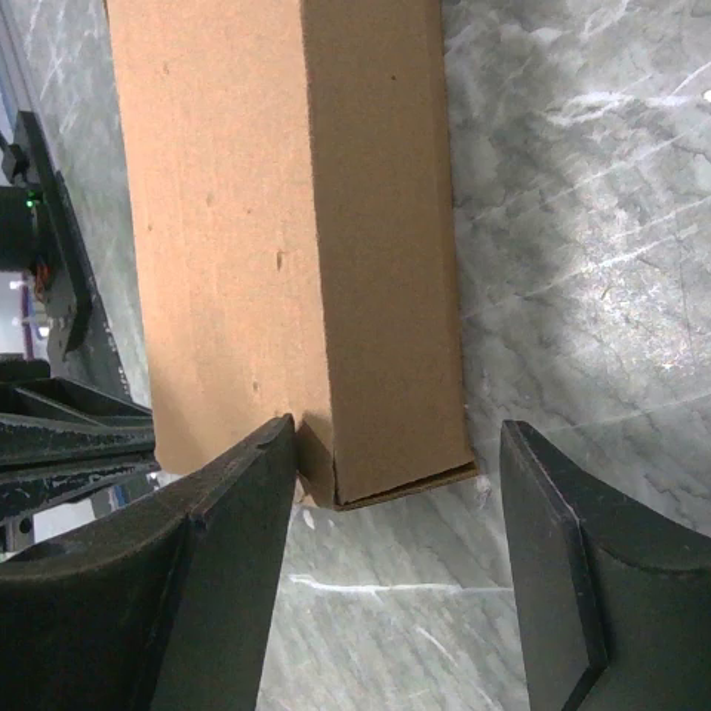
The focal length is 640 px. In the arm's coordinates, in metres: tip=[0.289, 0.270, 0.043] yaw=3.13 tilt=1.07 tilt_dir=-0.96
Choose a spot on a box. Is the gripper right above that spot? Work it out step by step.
Box: at (282, 95)
Where the gripper would land: (401, 433)
Offset right in the picture ≈ -0.016 m
Offset up in the picture ≈ 0.076 m
Picture right, in the arm's axes = (cos(yaw), sin(yaw)) = (cos(3.13), sin(3.13)) = (-1.000, 0.012)
Picture up, in the arm's axes = (-sin(yaw), cos(yaw)) = (-0.012, -1.000)
Move = offset right * picture right + offset up * picture up = -0.016 * (-1.000, 0.012) + 0.076 * (-0.012, -1.000) = (0.015, -0.076) m
Goal = tip + move = (0.289, 0.270) + (0.015, -0.076) = (0.304, 0.194) m
Length of the move = sqrt(0.015^2 + (-0.076)^2) = 0.077 m
Lined up (within 0.02 m)? 0.077 >= 0.02, so no
